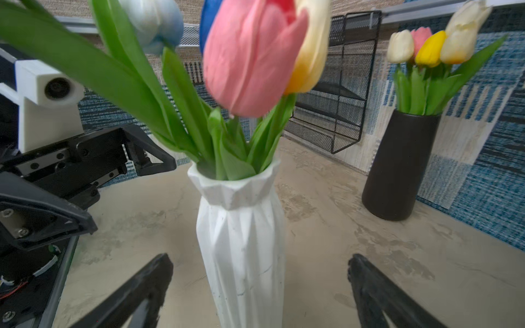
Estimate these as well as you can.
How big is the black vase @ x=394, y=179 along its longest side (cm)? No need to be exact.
Approximately 21 cm
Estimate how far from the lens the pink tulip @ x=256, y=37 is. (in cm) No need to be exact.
Approximately 6 cm
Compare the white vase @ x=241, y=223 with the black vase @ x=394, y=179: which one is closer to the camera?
The white vase
